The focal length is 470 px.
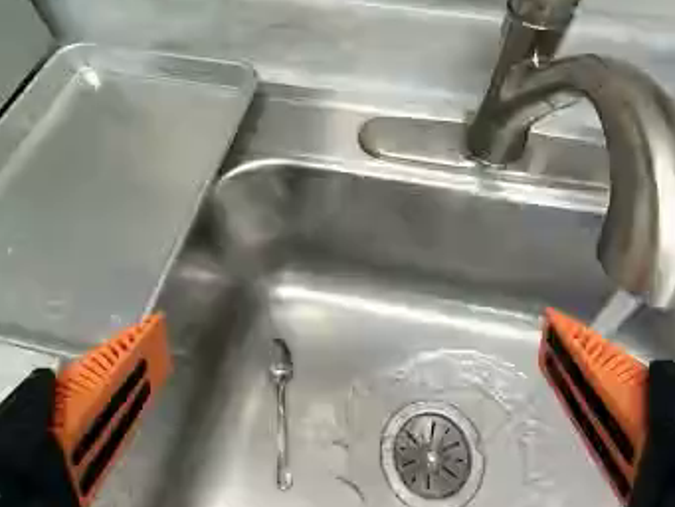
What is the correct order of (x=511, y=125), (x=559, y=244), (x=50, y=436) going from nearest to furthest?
1. (x=50, y=436)
2. (x=511, y=125)
3. (x=559, y=244)

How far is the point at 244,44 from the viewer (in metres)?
0.50

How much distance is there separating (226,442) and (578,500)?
0.38 meters

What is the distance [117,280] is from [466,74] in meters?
0.39

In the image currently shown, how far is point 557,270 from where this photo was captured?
19.68 inches

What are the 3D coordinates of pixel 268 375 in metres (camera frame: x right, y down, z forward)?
(-0.082, 0.143, 0.575)

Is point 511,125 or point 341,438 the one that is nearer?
point 511,125

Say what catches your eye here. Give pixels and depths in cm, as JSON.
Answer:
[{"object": "shallow metal tray", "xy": [66, 204], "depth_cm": 44.9}, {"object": "curved faucet", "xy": [650, 167], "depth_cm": 20.4}]

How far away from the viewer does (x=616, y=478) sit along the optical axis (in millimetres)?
134

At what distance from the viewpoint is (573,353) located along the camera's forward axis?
15.4 centimetres

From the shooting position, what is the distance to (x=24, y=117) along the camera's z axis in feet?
1.58

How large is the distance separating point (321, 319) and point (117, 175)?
0.28 metres

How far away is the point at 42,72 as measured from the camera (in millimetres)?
499

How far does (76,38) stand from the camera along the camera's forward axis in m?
0.54

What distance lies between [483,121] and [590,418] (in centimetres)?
31.3

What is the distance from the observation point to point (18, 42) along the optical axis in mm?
467

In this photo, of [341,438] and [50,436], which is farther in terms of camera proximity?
[341,438]

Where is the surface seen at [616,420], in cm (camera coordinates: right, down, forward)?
(7.6, 4.5, 13.0)
